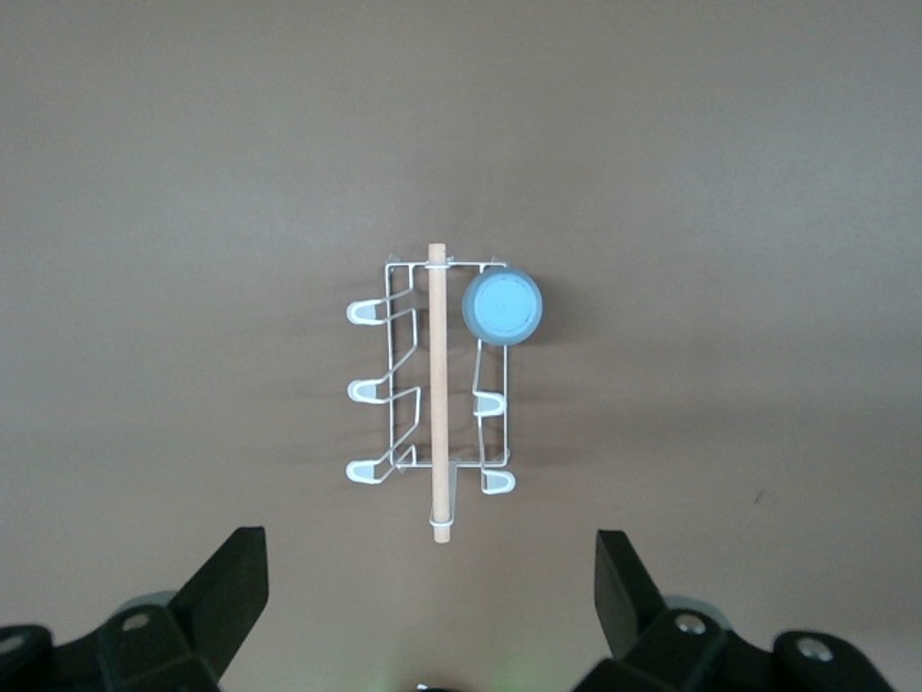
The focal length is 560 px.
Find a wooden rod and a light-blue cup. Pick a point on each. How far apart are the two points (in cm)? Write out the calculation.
Wooden rod: pixel (437, 251), depth ≈ 44.2 cm
Light-blue cup: pixel (500, 309), depth ≈ 46.2 cm
Difference across the image ≈ 6.8 cm
Depth difference = 46.2 − 44.2 = 2.0 cm
Straight-line distance = √(difference across the image² + depth difference²) = √(6.8² + 2.0²) = 7.1 cm
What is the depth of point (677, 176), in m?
0.598
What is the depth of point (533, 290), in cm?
46.0
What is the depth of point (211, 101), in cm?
59.6
